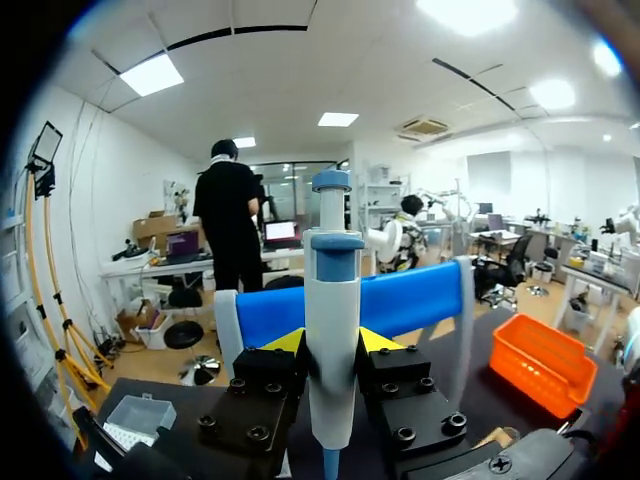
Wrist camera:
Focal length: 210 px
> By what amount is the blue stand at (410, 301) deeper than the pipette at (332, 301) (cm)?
12.8
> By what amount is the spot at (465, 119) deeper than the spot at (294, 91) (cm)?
42.4
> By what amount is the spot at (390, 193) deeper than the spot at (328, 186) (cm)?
454.3
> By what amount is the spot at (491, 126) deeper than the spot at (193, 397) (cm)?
217.5
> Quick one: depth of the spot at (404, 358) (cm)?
7.6
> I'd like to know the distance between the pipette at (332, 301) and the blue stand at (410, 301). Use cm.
15.8
